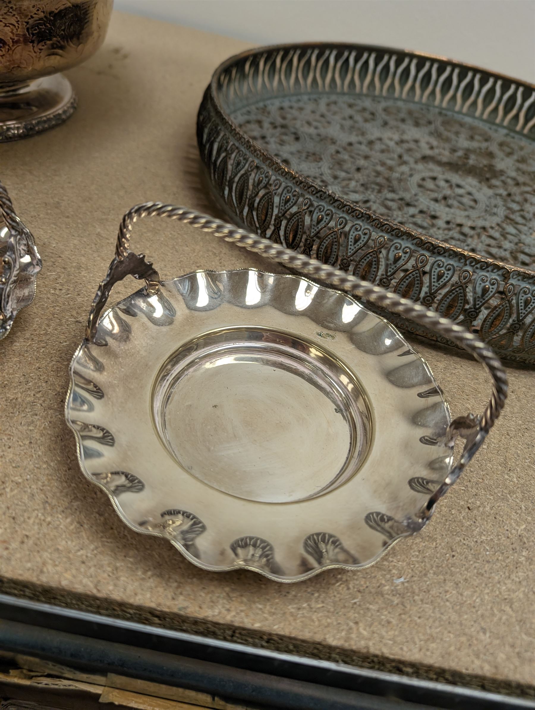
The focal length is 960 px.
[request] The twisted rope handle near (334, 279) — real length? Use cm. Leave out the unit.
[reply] 16.0
